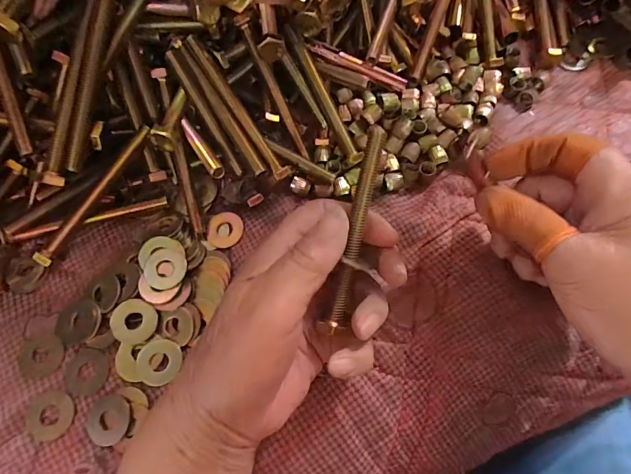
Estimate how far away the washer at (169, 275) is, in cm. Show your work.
Opposite edges: (143, 269), (186, 269)
Real size ≈ 2.6 cm
Size in pixels = 186 - 143 = 43 px
Focal length ≈ 390 px
Depth = focal length × real size / size in pixels = 390 × 2.6 / 43 = 23.6 cm
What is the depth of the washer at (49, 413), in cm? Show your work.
Opposite edges: (49, 391), (49, 441)
Real size ≈ 2.7 cm
Size in pixels = 441 - 391 = 50 px
Depth = focal length × real size / size in pixels = 390 × 2.7 / 50 = 21.1 cm
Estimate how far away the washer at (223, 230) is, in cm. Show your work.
Opposite edges: (207, 230), (244, 230)
Real size ≈ 2.4 cm
Size in pixels = 244 - 207 = 37 px
Depth = focal length × real size / size in pixels = 390 × 2.4 / 37 = 25.3 cm
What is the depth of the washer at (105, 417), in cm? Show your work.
Opposite edges: (108, 395), (108, 446)
Real size ≈ 2.8 cm
Size in pixels = 446 - 395 = 51 px
Depth = focal length × real size / size in pixels = 390 × 2.8 / 51 = 21.4 cm
